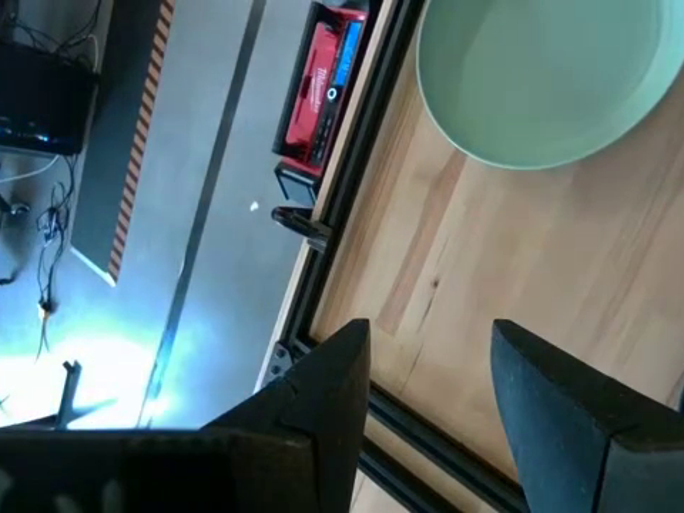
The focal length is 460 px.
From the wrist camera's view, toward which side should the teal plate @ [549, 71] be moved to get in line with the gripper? Left.
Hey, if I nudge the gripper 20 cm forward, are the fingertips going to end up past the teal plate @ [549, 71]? No.
